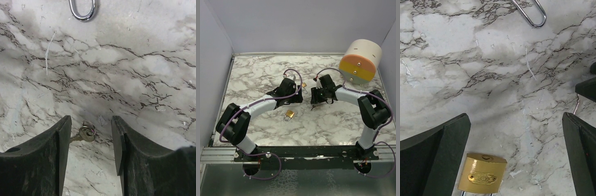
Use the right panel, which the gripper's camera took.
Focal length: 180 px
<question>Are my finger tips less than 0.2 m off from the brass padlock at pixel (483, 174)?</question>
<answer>yes</answer>
